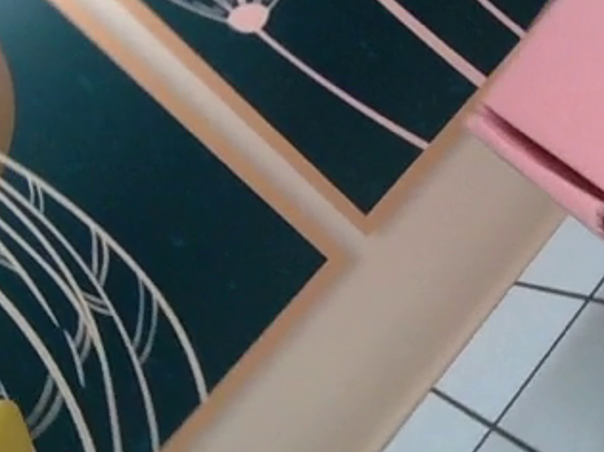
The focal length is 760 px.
### Find the depth of point (484, 324).
21.8 inches

### Checking: how far is point (92, 384) from my camera right now?
21.3 inches

### At what distance from the camera does point (549, 282) appear?
20.4 inches

### How far do you reckon point (185, 23) is from point (441, 420)?
12.9 inches

### What's the as-the-crow-flies distance from point (549, 282) to point (92, 384)?
12.6 inches

### What's the distance from my viewpoint to point (441, 420)?
19.9 inches

